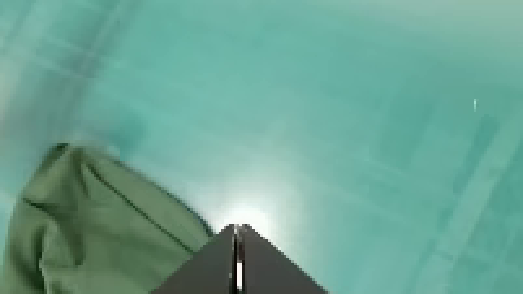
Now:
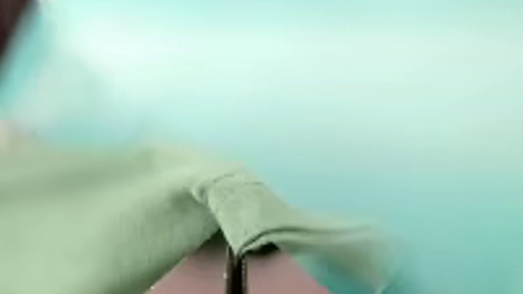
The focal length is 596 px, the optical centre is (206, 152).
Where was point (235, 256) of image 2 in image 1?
on the gripper
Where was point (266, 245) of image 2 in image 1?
on the gripper
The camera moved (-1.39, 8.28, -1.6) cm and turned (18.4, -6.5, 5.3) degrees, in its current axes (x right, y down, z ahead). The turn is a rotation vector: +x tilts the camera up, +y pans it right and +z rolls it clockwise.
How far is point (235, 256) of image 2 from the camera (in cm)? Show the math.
Same point in image 1: it moves with the camera, so can't triangulate
Estimated depth ≈ 14.7 cm
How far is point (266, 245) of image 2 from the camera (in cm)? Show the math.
Same point in image 1: it moves with the camera, so can't triangulate
Estimated depth ≈ 14.8 cm
